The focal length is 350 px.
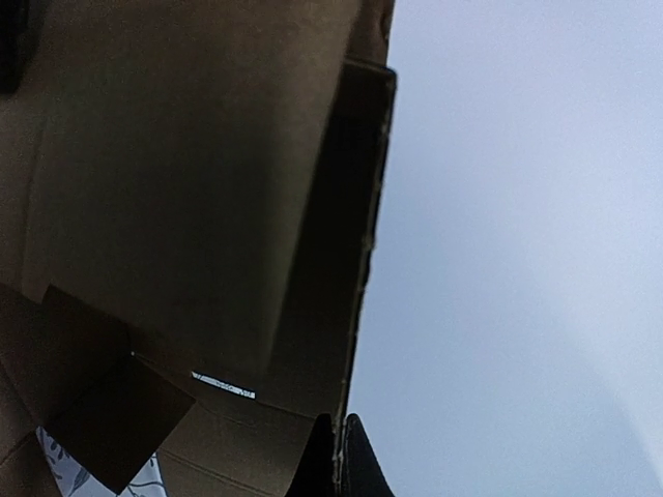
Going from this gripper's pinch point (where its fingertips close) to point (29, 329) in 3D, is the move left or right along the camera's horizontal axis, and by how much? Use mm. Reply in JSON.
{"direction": "left", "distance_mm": 101}

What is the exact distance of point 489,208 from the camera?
419 mm

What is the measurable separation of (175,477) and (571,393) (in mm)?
524

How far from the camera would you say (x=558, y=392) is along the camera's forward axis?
42.1 cm

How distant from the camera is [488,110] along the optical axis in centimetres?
40.0

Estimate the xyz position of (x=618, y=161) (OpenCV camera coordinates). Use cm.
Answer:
(38.5, -11.5, 35.8)

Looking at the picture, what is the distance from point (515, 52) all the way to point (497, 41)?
27mm

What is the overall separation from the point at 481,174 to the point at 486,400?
0.321 metres

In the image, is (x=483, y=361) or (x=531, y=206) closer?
(x=531, y=206)

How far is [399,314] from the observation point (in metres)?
0.469

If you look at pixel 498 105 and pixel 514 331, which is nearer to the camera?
pixel 498 105

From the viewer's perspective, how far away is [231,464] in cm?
15.1

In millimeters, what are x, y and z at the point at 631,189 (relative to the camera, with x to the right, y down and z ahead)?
(406, -77, 358)

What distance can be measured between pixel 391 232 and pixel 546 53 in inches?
13.08

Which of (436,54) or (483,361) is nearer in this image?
(436,54)

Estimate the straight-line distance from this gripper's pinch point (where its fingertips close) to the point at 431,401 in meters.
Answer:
0.444

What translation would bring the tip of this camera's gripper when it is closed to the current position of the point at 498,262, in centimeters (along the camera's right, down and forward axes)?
(21.4, -3.2, 33.2)

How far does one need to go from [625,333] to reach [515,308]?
7.60 inches

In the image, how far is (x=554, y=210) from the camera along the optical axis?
0.395 m

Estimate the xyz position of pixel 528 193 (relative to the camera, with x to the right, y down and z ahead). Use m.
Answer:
(0.250, -0.068, 0.402)

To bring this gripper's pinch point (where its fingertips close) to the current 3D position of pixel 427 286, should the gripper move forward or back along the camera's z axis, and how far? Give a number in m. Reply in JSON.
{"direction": "forward", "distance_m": 0.361}

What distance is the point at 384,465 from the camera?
511 millimetres

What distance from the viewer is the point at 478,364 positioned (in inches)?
17.68

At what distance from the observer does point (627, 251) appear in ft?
1.215

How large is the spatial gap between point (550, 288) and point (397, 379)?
0.825ft
